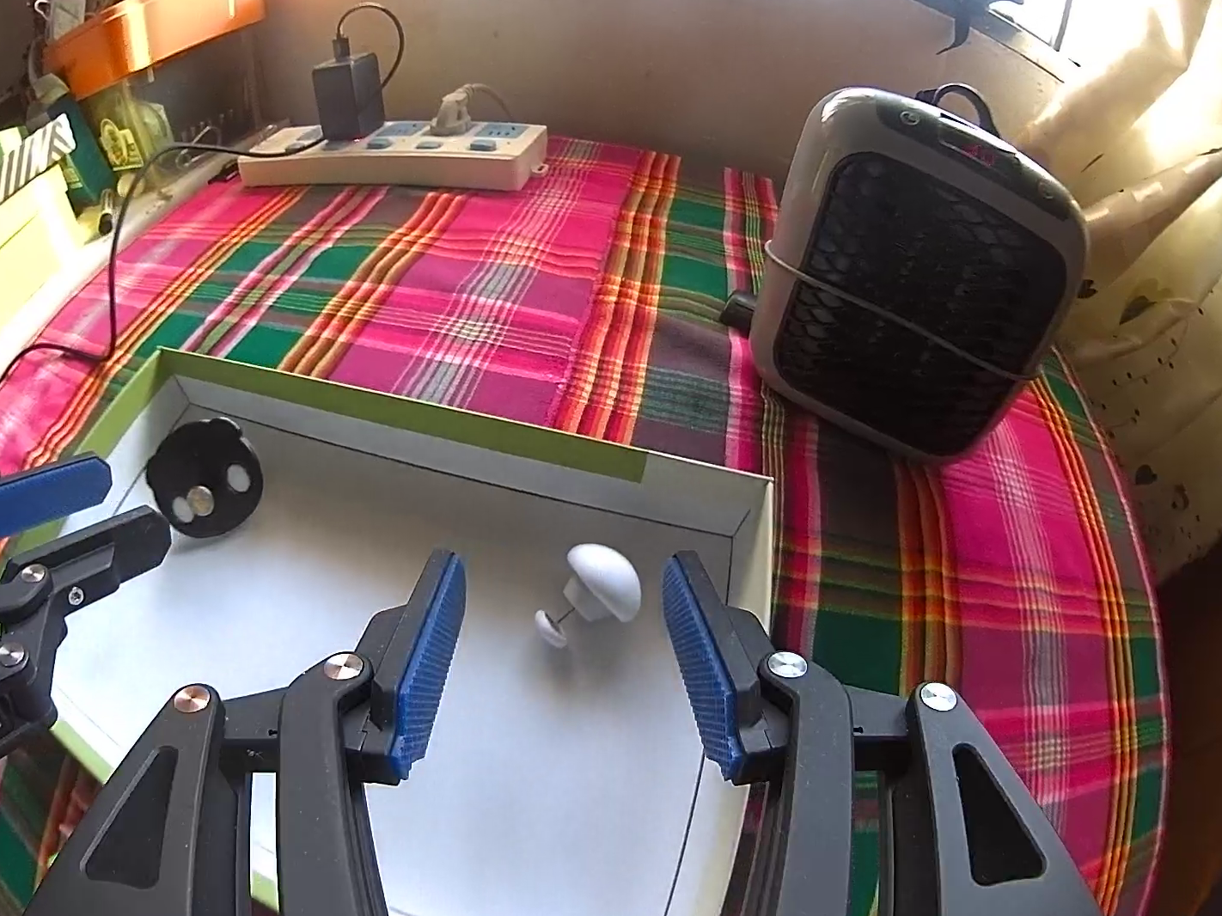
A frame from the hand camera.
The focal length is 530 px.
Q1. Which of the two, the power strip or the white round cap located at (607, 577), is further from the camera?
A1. The power strip.

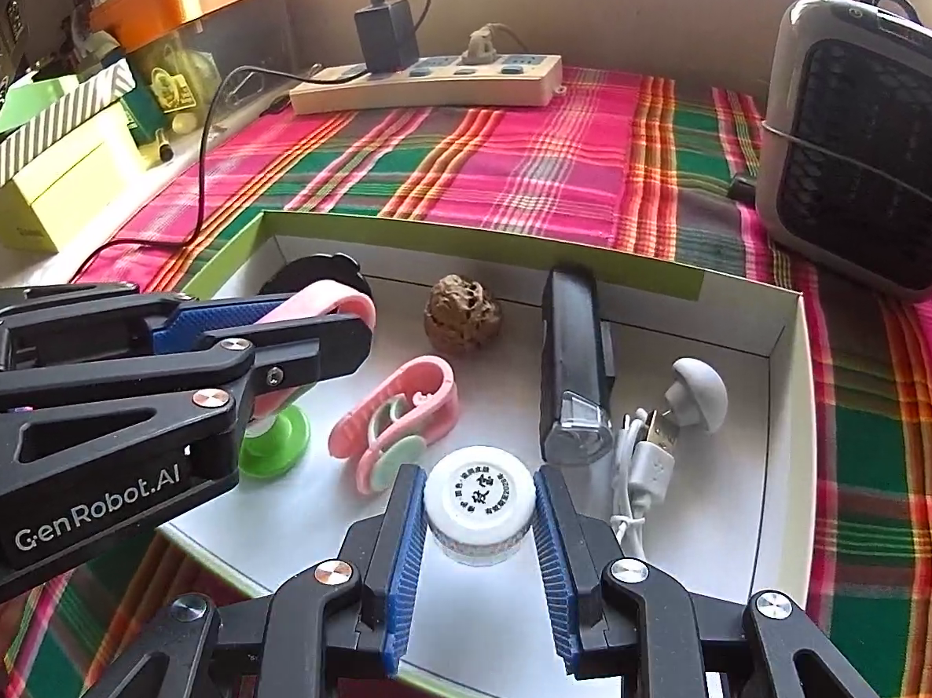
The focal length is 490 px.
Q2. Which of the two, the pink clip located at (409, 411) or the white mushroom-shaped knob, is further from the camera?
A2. The pink clip.

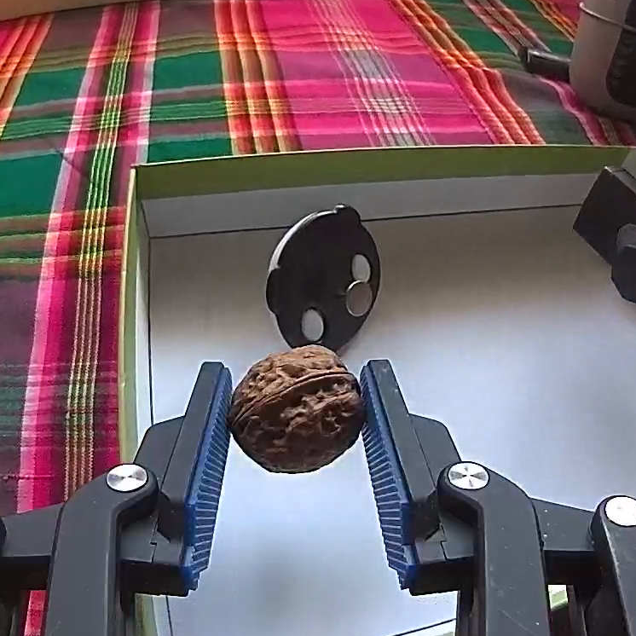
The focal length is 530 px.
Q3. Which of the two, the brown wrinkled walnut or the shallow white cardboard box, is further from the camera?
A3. The shallow white cardboard box.

